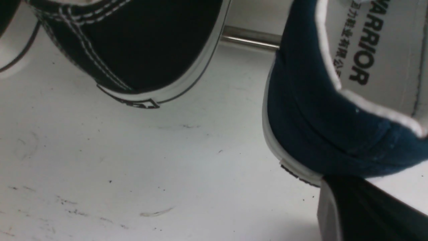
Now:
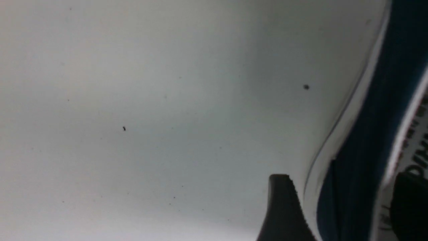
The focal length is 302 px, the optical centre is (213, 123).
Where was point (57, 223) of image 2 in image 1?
out of view
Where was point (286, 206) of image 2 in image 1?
on the gripper
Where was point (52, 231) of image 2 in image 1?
out of view
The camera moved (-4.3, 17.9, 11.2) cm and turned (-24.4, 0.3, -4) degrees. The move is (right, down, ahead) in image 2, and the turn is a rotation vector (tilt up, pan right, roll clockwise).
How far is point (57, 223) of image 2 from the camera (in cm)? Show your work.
Same point in image 1: out of view, so can't triangulate
Depth by eye ≈ 18.5 cm
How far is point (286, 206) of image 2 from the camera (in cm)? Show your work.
Same point in image 1: it moves with the camera, so can't triangulate
Depth by eye ≈ 9.2 cm
